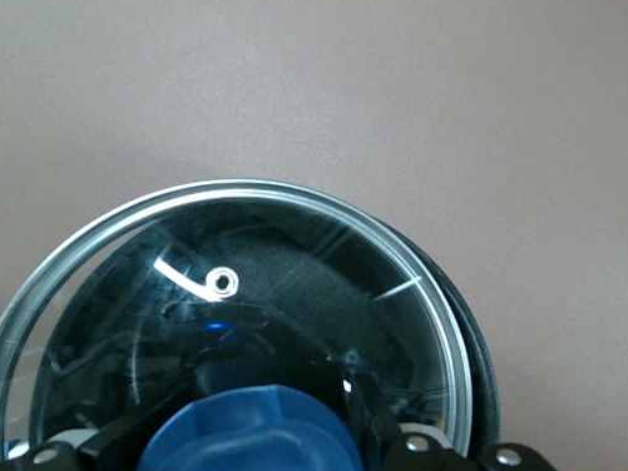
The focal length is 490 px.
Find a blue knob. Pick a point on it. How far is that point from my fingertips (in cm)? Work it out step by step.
Where the fingertips would meet: pixel (269, 394), depth ≈ 16.4 cm
Blue knob: pixel (252, 451), depth ≈ 11.9 cm
Ahead = object depth - fingertip depth = 11.9 - 16.4 = -4.5 cm
Right of the fingertips ≈ -0.1 cm
Down from the fingertips ≈ -0.3 cm
Distance = √(ahead² + right² + down²) = √((-4.5)² + (-0.1)² + (-0.3)²) = 4.5 cm
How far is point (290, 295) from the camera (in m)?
0.177
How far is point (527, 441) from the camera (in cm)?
25.9
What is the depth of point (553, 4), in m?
0.268
